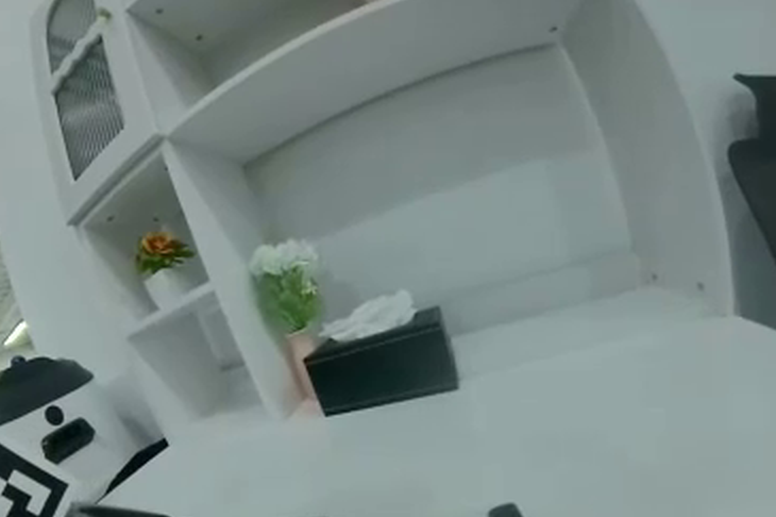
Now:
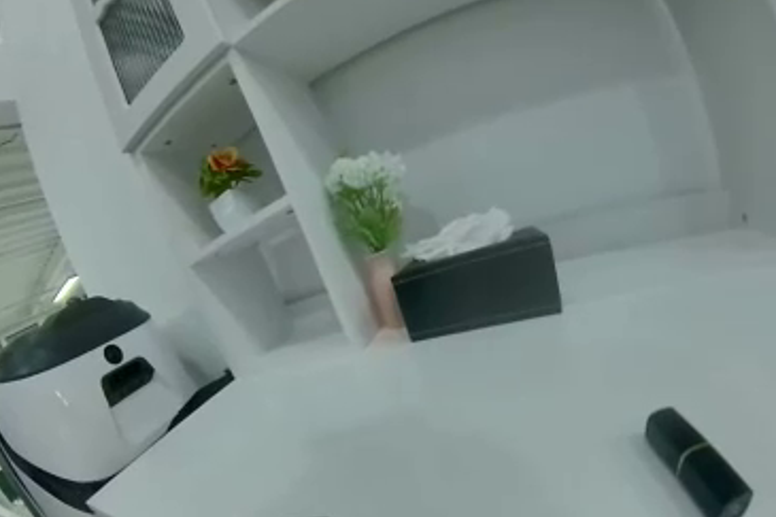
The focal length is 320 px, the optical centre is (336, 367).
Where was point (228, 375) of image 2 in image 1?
[163, 441]
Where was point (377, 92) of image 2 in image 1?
[305, 175]
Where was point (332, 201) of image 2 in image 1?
[256, 283]
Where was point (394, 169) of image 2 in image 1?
[308, 258]
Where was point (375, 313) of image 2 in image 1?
[298, 386]
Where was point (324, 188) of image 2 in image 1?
[248, 271]
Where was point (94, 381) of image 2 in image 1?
[36, 441]
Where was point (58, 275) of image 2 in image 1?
[9, 319]
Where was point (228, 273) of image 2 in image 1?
[163, 344]
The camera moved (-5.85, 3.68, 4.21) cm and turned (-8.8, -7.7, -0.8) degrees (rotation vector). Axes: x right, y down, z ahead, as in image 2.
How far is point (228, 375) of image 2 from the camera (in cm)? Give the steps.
Same point in image 1: (163, 441)
Lens distortion: too large to triangulate
Depth by eye ≈ 79.0 cm
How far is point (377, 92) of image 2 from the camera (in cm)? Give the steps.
Same point in image 1: (305, 175)
Lens distortion: too large to triangulate
Depth by eye ≈ 49.3 cm
